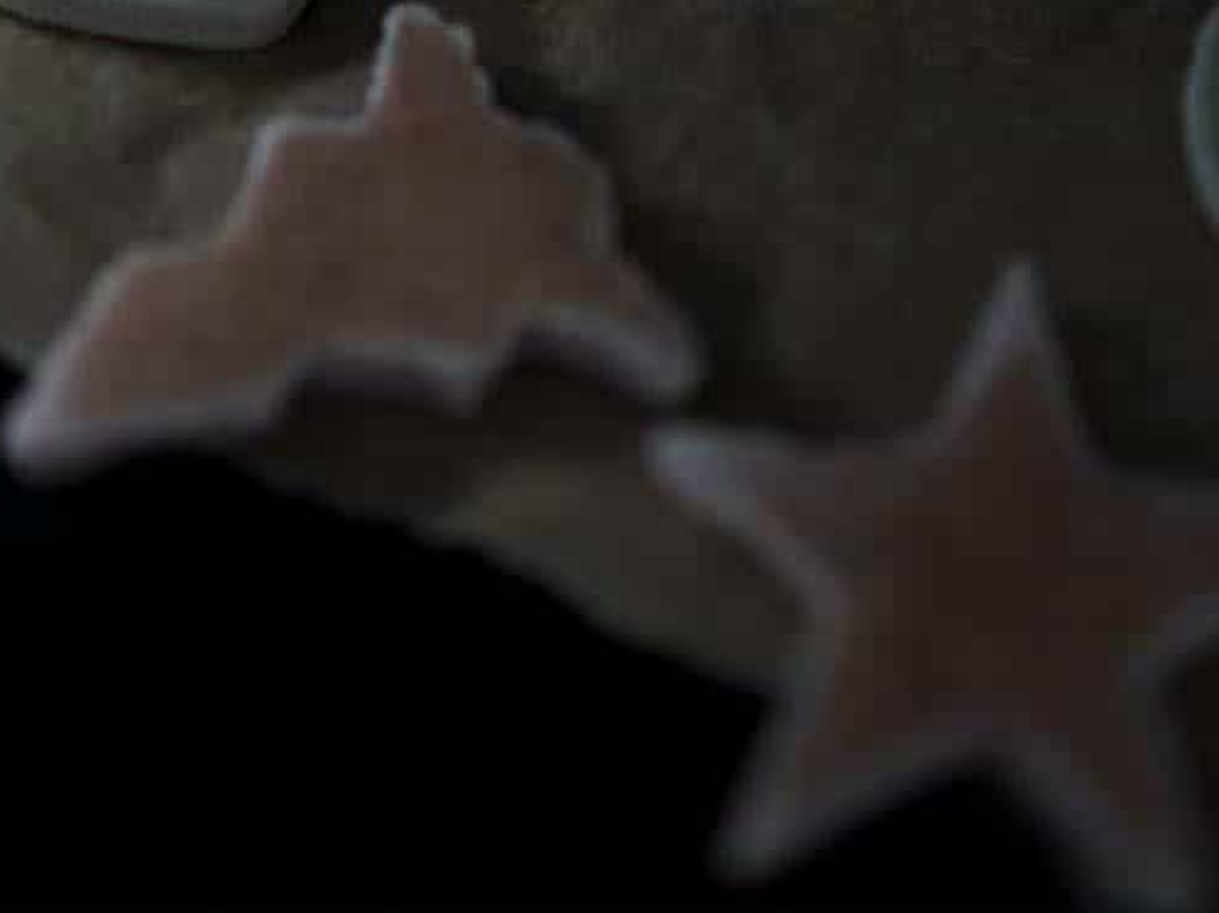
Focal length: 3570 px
Work out how far the salt dough shape at x=361, y=275 is from the spot at x=446, y=456.
Answer:
About 2.0 cm.
Estimate depth: the salt dough shape at x=361, y=275.
Answer:
About 34.9 cm.
Does the gap between the lens and the spot at x=676, y=91 exceed 20 cm?
Answer:
Yes.
Need depth of the spot at x=13, y=319 from the camera.
Answer:
About 35.4 cm.
Looking at this photo, what's the depth of the spot at x=1168, y=361?
Answer:
About 35.6 cm.
Tell me the distance between the camera and the spot at x=446, y=456.
Answer:
About 34.7 cm.
need distance the spot at x=13, y=319 to the spot at x=676, y=91
Answer:
About 7.3 cm.
